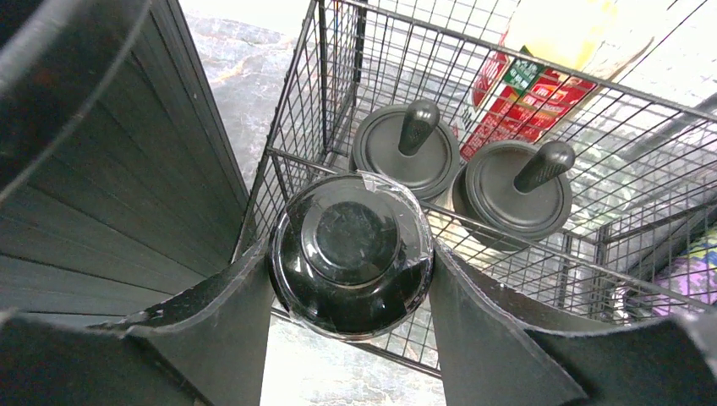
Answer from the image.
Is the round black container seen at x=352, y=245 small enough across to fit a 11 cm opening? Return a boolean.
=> true
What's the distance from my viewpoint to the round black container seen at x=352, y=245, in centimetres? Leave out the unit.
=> 11.3
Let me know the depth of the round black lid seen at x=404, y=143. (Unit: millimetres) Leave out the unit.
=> 193
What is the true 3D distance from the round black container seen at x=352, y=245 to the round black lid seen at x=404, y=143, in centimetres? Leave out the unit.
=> 9.5
